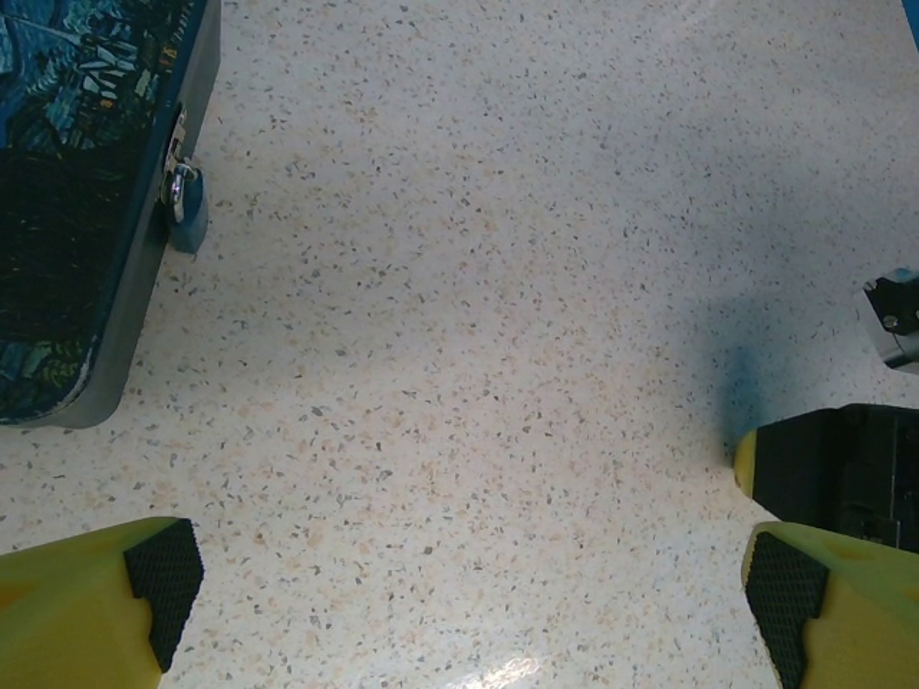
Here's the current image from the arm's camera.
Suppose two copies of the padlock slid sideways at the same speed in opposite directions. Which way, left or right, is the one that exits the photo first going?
Left
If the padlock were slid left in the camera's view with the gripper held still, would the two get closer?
No
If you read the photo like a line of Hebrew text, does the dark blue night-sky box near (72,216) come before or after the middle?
After
